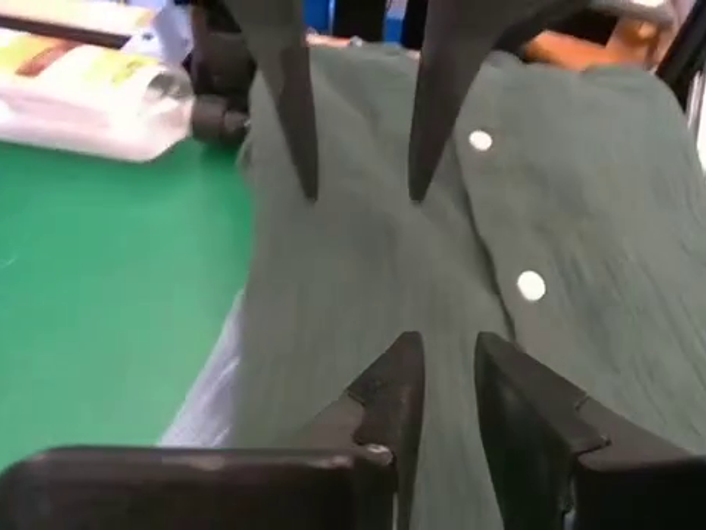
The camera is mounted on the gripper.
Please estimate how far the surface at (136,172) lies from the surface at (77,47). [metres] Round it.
about 0.09 m
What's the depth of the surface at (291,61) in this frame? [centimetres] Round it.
about 13 cm
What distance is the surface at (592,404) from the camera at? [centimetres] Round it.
about 7 cm
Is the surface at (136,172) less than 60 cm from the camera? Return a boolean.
true
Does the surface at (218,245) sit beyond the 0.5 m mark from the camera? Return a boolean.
false
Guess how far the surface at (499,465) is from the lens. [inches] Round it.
about 3 in
